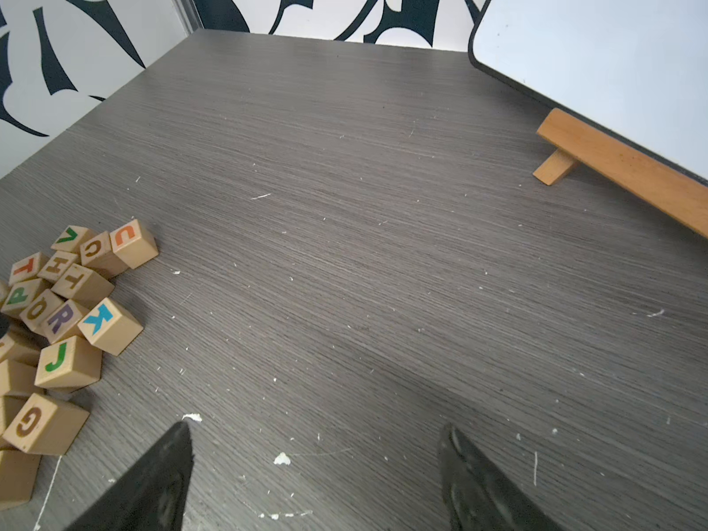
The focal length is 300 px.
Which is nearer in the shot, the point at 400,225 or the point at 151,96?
the point at 400,225

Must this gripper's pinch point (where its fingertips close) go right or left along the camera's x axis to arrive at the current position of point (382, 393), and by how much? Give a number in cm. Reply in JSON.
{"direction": "right", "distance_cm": 2.7}

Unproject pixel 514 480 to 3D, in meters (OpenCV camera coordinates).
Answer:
(0.091, 0.115, 0.179)

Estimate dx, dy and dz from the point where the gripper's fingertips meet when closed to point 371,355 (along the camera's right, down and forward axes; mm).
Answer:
(21, 11, 129)

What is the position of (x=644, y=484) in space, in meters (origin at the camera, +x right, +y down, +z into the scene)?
(0.155, 0.110, 0.175)

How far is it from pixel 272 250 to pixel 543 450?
24.5cm

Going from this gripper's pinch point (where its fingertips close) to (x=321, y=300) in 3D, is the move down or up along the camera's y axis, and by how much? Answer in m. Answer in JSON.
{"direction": "up", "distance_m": 0.023}

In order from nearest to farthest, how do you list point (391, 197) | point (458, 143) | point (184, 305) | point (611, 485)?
1. point (611, 485)
2. point (184, 305)
3. point (391, 197)
4. point (458, 143)

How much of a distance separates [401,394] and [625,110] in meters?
0.249

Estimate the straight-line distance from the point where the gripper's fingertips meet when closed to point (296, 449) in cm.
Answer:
12.3

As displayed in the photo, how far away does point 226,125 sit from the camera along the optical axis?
0.418m

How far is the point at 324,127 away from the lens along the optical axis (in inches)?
15.16

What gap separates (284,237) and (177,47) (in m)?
0.620

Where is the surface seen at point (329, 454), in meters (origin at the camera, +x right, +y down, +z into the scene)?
(-0.017, 0.115, 0.192)

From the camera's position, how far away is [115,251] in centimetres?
26.6

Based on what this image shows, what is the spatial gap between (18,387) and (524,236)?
425 millimetres

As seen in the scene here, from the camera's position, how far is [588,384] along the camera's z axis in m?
0.203

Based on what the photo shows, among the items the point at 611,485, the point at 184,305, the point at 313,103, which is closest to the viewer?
the point at 611,485

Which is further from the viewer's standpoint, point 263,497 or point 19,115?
point 19,115

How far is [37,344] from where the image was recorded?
0.828ft

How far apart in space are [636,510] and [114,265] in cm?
41.9

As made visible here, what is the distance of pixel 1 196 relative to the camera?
0.395 m

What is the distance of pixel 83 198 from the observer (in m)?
0.368

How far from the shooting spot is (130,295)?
0.273 metres

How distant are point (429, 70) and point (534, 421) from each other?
0.414 meters

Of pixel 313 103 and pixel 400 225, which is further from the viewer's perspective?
pixel 313 103

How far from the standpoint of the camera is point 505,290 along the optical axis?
9.49 inches
